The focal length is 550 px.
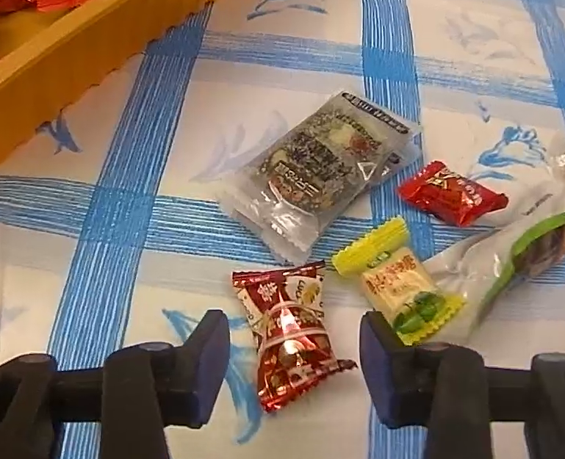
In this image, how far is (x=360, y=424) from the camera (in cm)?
18.2

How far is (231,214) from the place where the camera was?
216 mm

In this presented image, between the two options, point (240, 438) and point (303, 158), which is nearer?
point (240, 438)

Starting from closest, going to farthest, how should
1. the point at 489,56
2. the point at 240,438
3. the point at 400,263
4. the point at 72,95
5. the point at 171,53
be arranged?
1. the point at 240,438
2. the point at 400,263
3. the point at 72,95
4. the point at 171,53
5. the point at 489,56

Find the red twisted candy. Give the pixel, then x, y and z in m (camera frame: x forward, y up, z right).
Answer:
(286, 338), at (0.181, -0.037, 0.001)

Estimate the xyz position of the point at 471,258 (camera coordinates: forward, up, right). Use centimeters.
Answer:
(20.0, -1.2, 7.2)

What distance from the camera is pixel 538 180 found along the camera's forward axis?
0.814 feet

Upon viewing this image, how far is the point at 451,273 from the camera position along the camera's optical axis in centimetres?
20.3

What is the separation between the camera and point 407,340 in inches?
7.48

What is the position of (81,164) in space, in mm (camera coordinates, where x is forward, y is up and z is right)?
(229, 28, -89)

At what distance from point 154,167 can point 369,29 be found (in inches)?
5.92

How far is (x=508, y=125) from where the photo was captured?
26.6 cm

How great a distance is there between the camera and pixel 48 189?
8.69 inches

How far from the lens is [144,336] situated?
19.2 cm

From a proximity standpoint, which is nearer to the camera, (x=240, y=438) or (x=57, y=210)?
(x=240, y=438)

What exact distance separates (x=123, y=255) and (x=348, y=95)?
12.0 centimetres

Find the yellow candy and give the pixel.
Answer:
(397, 287)

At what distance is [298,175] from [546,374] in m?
0.14
